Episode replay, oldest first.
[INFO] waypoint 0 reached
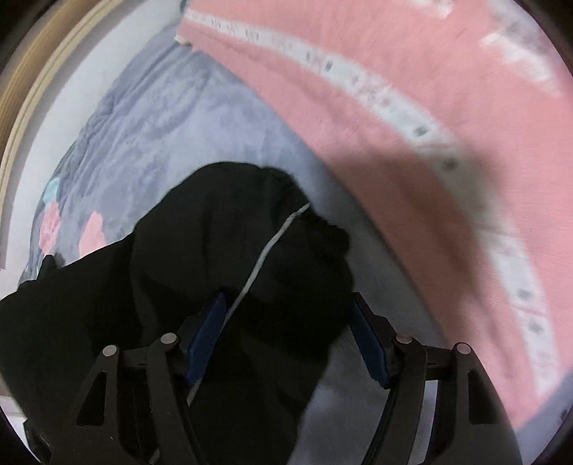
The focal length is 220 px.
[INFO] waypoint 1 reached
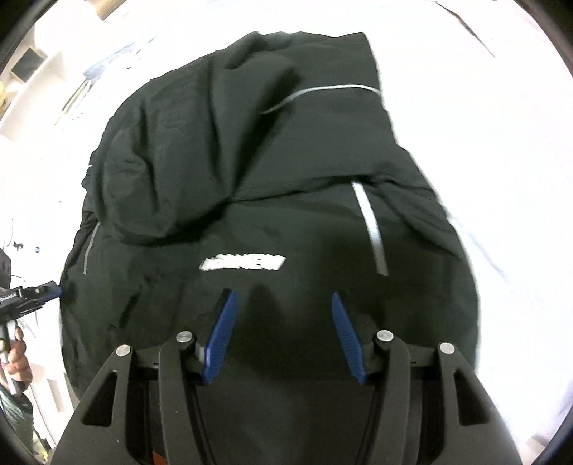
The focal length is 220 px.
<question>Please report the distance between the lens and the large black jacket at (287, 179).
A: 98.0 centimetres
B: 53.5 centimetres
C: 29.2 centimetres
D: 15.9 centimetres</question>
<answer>D: 15.9 centimetres</answer>
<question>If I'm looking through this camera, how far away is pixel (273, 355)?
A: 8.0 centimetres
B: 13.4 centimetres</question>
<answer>B: 13.4 centimetres</answer>
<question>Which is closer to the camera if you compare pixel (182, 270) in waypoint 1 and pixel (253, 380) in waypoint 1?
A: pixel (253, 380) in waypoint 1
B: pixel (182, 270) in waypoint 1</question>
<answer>A: pixel (253, 380) in waypoint 1</answer>
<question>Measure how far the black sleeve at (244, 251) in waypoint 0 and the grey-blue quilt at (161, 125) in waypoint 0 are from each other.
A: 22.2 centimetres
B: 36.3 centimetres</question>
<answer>A: 22.2 centimetres</answer>
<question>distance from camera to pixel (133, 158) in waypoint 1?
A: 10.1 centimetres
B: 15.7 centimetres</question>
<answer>B: 15.7 centimetres</answer>
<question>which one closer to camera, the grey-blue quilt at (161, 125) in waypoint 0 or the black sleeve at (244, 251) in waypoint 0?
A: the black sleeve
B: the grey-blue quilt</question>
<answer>A: the black sleeve</answer>
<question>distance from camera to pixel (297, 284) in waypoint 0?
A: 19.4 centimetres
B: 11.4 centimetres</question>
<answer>B: 11.4 centimetres</answer>
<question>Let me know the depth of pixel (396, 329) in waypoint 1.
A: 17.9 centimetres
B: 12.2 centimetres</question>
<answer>B: 12.2 centimetres</answer>
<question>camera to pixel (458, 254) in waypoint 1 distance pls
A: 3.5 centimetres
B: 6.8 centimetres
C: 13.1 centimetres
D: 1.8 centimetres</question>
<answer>C: 13.1 centimetres</answer>
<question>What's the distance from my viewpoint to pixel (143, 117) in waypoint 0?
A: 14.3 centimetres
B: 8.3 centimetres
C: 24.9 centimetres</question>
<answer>C: 24.9 centimetres</answer>
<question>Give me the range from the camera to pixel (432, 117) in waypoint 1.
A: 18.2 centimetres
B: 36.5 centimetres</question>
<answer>A: 18.2 centimetres</answer>
